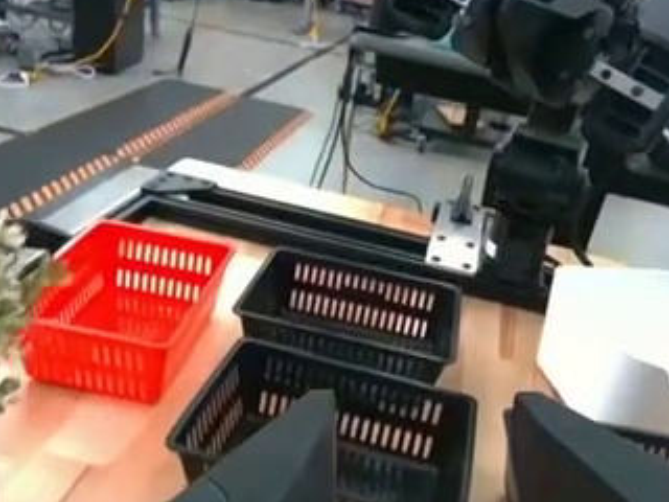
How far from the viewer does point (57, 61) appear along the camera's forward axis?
4.11 m

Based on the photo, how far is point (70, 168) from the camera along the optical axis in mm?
2907

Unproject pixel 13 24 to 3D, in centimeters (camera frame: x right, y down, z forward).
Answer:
(-193.7, -136.5, 427.9)

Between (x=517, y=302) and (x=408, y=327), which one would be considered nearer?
(x=408, y=327)

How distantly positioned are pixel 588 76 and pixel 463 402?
0.21 metres

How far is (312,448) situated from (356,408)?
365mm

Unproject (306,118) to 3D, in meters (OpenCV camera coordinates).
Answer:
(-0.156, -0.753, 3.956)

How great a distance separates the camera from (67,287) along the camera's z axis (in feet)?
1.68

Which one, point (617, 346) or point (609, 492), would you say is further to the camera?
point (617, 346)

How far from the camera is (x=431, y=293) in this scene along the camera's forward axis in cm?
55.5

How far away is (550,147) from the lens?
0.57 m

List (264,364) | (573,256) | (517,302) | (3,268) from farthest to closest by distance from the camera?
(573,256) → (517,302) → (264,364) → (3,268)

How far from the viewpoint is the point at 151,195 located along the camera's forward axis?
2.357 ft

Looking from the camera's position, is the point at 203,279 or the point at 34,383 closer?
the point at 34,383

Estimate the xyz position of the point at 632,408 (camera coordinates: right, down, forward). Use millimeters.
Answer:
(209, 110, 457)

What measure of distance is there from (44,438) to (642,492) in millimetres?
413

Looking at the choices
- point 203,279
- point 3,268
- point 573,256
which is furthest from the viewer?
point 573,256

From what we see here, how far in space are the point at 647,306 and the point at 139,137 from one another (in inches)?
120.66

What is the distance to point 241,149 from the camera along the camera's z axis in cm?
339.7

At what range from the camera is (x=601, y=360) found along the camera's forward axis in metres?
0.47

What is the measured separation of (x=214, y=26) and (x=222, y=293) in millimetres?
5013

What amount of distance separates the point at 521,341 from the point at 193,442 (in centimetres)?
33.2

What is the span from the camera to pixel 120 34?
161.23 inches
